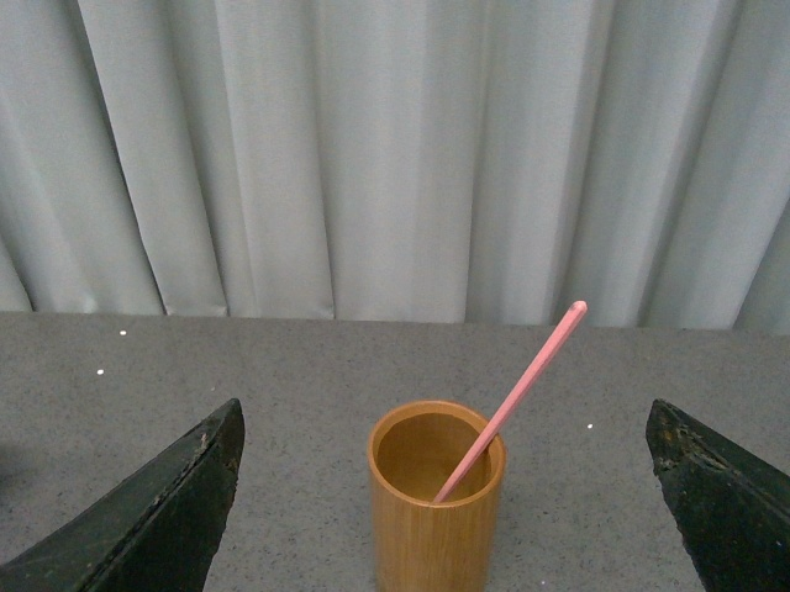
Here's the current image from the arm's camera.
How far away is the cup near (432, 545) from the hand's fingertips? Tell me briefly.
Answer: It's 209 millimetres.
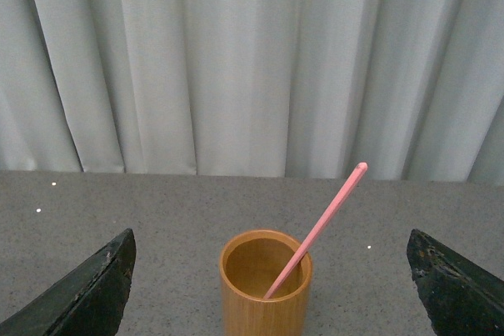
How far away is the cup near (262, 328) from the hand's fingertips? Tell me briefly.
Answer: It's 208 millimetres.
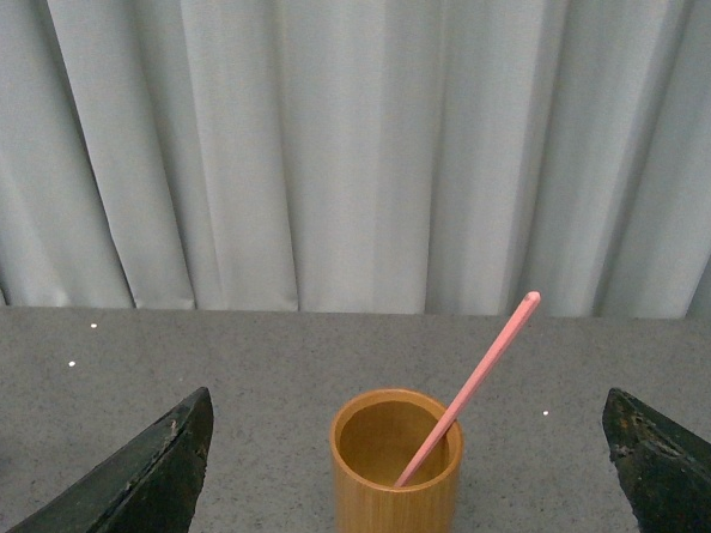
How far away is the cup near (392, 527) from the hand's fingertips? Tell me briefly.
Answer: It's 208 millimetres.
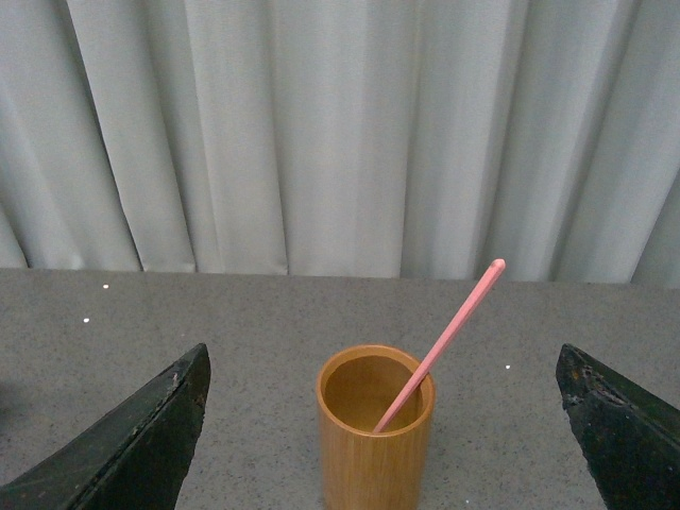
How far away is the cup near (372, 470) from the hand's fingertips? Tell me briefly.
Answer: It's 209 millimetres.
